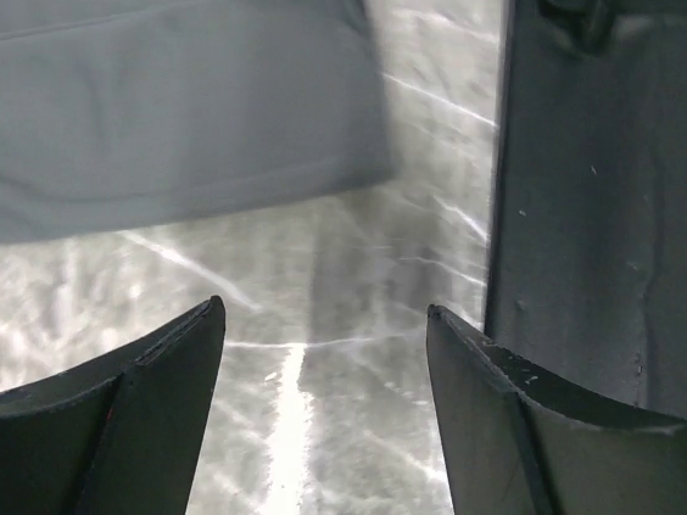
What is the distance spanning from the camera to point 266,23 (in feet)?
0.79

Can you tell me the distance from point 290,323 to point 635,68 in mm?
195

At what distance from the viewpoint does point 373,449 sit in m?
0.22

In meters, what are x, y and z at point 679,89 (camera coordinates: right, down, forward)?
(0.149, -0.075, 0.209)

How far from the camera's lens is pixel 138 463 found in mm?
90

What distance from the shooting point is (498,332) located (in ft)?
0.70

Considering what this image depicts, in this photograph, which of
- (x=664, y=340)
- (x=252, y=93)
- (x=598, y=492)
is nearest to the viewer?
(x=598, y=492)

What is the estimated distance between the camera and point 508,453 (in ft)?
0.25

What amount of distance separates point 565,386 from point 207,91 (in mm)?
218

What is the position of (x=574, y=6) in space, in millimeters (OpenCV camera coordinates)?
(105, -114, 214)

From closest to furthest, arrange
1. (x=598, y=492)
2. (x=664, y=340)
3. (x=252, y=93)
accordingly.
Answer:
(x=598, y=492) < (x=664, y=340) < (x=252, y=93)

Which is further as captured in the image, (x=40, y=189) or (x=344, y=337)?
(x=40, y=189)

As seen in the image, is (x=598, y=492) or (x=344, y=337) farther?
(x=344, y=337)

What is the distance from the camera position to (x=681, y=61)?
0.21 m

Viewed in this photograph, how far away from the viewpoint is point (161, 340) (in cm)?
10.8

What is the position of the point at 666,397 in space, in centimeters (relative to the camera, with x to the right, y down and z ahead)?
(13.8, 6.0, 20.1)

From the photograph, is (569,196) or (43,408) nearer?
(43,408)

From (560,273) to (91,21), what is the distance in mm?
270

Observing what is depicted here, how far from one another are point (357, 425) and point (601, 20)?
8.48 inches

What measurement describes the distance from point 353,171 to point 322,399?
0.357 ft

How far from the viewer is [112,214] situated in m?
0.24

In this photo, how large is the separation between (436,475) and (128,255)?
18.2 cm

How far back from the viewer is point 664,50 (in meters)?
0.21
